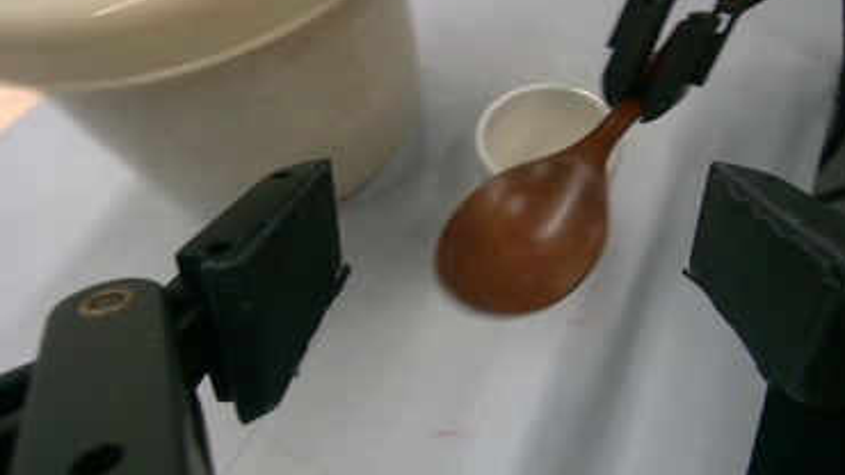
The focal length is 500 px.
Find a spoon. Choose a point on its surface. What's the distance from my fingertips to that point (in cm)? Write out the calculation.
Where the fingertips would meet: pixel (506, 216), depth ≈ 10.8 cm
Spoon: pixel (526, 231), depth ≈ 14.3 cm
Forward = object depth - fingertip depth = 14.3 - 10.8 = 3.5 cm
Right of the fingertips ≈ 0.7 cm
Down from the fingertips ≈ 0.3 cm
Distance = sqrt(forward^2 + right^2 + down^2) = sqrt(3.5^2 + 0.7^2 + 0.3^2) = 3.6 cm
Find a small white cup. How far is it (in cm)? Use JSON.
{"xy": [546, 115], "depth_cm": 23.9}
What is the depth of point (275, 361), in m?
0.082
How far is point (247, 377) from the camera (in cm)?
7.8
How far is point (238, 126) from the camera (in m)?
0.202
